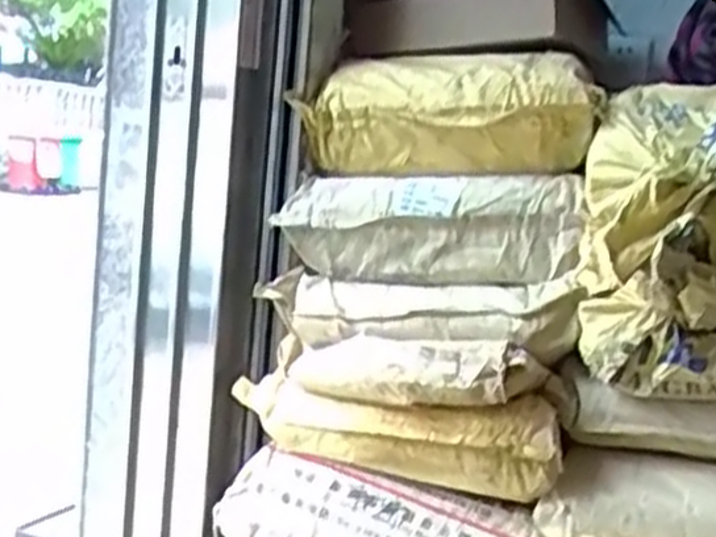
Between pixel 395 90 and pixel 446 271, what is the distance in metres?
0.240

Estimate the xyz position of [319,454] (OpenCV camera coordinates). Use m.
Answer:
(-0.051, 0.246, 1.328)

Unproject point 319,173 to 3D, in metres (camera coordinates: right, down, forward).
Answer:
(-0.051, -0.127, 1.333)

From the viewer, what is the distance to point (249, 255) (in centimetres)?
135.5

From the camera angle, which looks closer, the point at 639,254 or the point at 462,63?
the point at 639,254

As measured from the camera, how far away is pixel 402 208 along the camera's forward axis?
127.4 centimetres

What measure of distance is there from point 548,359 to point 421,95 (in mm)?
374

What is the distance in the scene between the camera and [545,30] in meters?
1.315

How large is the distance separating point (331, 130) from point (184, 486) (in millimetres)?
533

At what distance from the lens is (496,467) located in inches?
47.92

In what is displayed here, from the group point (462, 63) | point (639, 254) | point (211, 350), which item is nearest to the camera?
point (639, 254)

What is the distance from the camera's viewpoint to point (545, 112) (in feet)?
3.908

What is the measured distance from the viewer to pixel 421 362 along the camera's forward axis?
1.242 m

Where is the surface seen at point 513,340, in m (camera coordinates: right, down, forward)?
(0.191, 0.088, 1.226)

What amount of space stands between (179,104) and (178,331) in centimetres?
31.5

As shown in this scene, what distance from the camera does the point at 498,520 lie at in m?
1.259

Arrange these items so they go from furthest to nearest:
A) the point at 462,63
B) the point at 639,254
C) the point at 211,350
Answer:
the point at 211,350 > the point at 462,63 > the point at 639,254

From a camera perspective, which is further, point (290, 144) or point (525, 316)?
point (290, 144)

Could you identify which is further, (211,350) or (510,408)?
(211,350)

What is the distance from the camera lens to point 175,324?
1.419 metres

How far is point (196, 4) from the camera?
1318 mm

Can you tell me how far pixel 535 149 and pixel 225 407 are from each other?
0.540 meters

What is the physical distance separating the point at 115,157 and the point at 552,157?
60.3 cm
